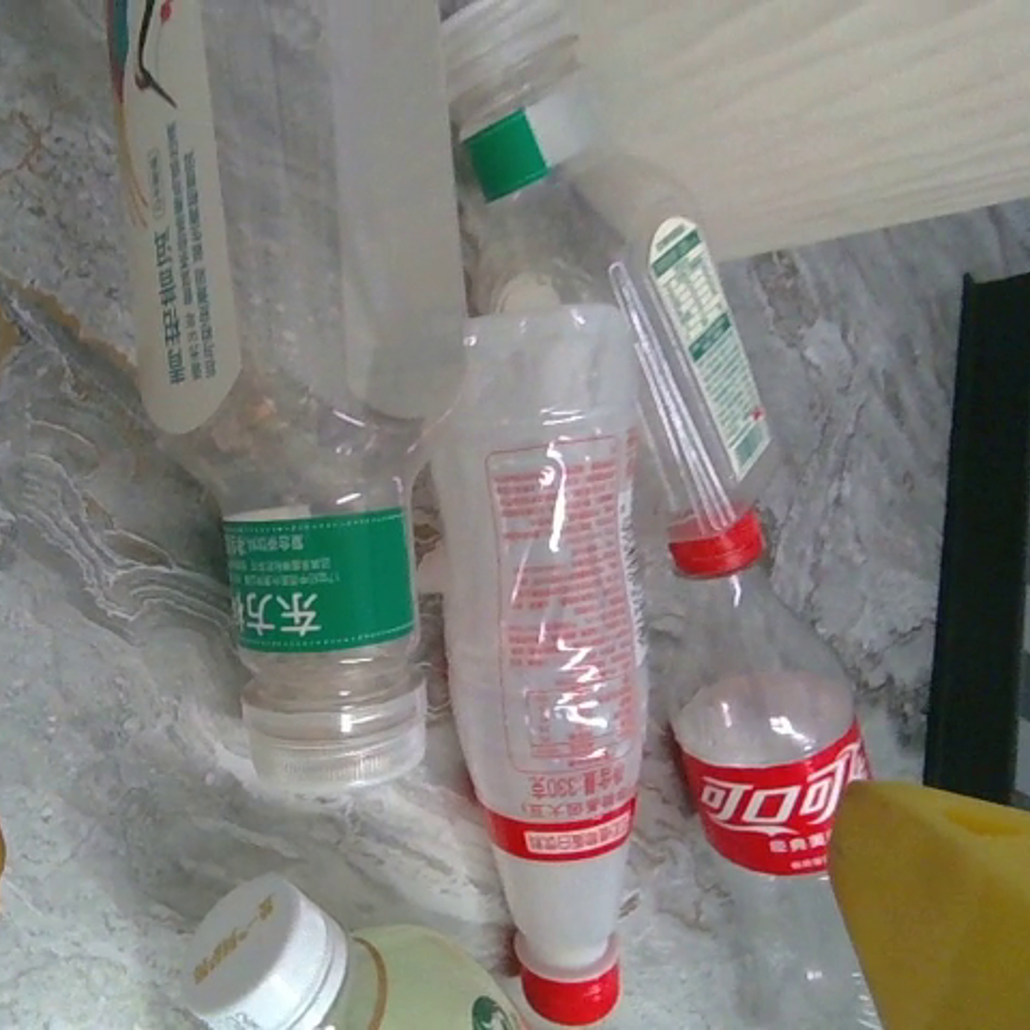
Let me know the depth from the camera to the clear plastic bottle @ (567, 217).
Estimated at 230 millimetres.
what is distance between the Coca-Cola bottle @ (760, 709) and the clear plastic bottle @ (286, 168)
Somewhere around 229 millimetres.
